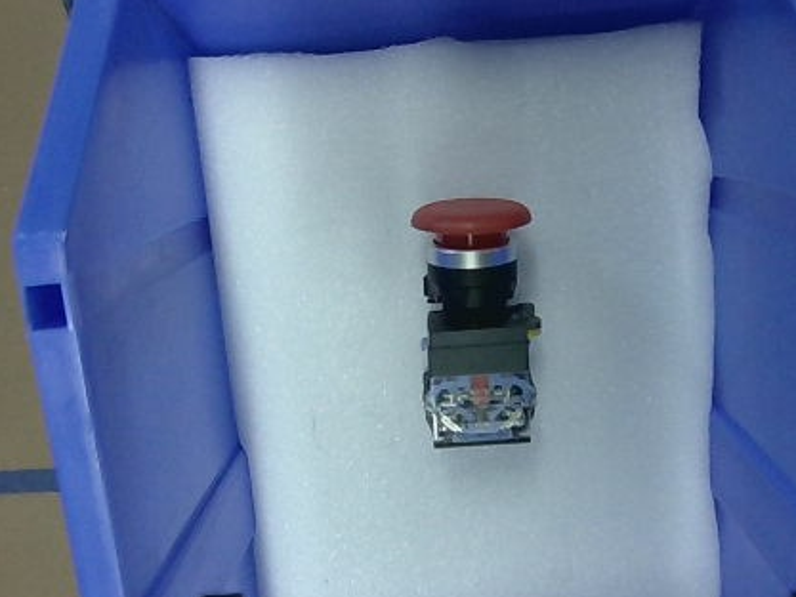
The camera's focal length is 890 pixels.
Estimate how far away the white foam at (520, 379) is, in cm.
31.9
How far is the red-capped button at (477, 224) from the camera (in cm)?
28.1
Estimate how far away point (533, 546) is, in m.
0.329
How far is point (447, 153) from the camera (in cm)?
29.9
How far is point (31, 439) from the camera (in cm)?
35.1
